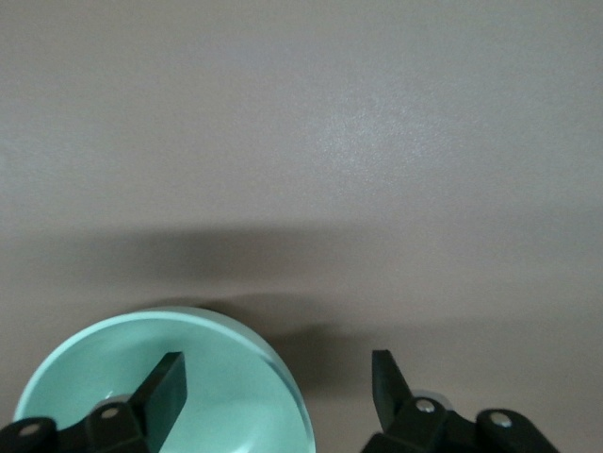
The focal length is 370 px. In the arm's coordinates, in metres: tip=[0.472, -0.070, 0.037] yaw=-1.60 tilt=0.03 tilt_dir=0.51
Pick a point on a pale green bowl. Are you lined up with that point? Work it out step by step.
Pale green bowl: at (243, 406)
Going straight down, the gripper lands at: (280, 354)
Error right in the picture: about -0.024 m
Error up in the picture: about -0.044 m
Picture right, in the arm's axes = (cos(yaw), sin(yaw)) = (cos(-1.60), sin(-1.60)) = (-0.029, -1.000)
Picture up, in the arm's axes = (-sin(yaw), cos(yaw)) = (1.000, -0.029)
Move = error right * picture right + error up * picture up = -0.024 * (-0.029, -1.000) + (-0.044) * (1.000, -0.029) = (-0.043, 0.025) m
Target = tip + move = (0.472, -0.070) + (-0.043, 0.025) = (0.429, -0.045) m
Length of the move = sqrt((-0.043)^2 + 0.025^2) = 0.050 m
Lined up (within 0.02 m)? 0.050 >= 0.02, so no
